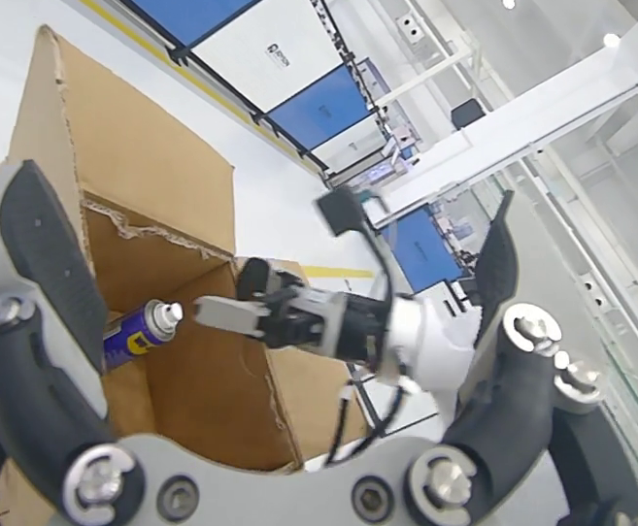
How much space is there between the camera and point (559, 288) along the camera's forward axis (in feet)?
0.324

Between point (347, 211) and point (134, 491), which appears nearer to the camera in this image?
point (134, 491)

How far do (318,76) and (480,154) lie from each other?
98.07 inches

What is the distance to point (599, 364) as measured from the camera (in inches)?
3.49

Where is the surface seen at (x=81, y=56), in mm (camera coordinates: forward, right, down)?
(355, -204, -174)

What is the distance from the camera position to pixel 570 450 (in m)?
0.087

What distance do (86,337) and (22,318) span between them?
0.023 meters

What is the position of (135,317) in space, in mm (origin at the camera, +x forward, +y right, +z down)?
(468, -184, 56)

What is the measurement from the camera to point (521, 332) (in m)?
0.090

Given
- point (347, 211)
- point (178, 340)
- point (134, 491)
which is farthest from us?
point (178, 340)

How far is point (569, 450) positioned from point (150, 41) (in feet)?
10.265

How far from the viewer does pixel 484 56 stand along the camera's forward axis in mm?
6659

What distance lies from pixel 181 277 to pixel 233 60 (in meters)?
3.134

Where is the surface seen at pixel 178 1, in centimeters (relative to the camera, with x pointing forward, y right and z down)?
(252.3, -84.8, -158.0)

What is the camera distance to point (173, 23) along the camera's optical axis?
267.2cm

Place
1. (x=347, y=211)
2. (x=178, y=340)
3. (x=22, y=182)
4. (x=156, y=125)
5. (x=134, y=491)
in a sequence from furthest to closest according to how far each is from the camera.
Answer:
(x=178, y=340), (x=156, y=125), (x=347, y=211), (x=22, y=182), (x=134, y=491)

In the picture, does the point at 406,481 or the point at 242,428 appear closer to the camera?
the point at 406,481

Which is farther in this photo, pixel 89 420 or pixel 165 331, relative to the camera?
pixel 165 331

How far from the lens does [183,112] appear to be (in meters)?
2.681

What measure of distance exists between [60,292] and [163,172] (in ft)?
1.274

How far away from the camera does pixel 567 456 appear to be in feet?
0.285

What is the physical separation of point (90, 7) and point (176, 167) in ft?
7.687

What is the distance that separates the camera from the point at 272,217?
340.5 cm
